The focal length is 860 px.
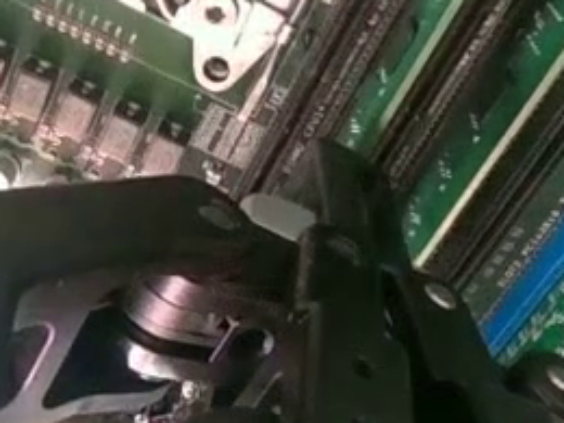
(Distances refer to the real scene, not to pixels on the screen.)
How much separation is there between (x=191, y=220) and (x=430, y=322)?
3.7 cm

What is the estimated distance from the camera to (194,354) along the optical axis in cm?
11.6

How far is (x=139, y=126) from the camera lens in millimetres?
183

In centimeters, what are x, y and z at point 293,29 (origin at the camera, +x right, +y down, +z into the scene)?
(0.2, -3.7, 17.4)

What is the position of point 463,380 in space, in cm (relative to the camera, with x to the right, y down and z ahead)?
(2.2, 2.1, 10.5)

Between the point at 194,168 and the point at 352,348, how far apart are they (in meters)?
0.100

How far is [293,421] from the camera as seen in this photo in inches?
3.35

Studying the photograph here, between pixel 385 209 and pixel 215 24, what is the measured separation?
0.169ft

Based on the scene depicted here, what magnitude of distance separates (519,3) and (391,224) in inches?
2.16

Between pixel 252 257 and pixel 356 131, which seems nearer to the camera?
pixel 252 257

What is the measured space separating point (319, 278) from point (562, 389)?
1.48 inches

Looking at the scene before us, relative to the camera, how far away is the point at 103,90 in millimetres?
184

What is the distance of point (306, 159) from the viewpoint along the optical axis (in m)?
0.165

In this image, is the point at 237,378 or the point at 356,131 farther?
the point at 356,131

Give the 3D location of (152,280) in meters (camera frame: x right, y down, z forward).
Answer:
(-0.017, 0.009, 0.110)

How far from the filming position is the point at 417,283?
13.5 centimetres

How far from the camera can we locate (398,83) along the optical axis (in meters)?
0.174

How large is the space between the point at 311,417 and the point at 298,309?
25 mm

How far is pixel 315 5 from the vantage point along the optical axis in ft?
0.564

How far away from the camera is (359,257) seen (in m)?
0.129
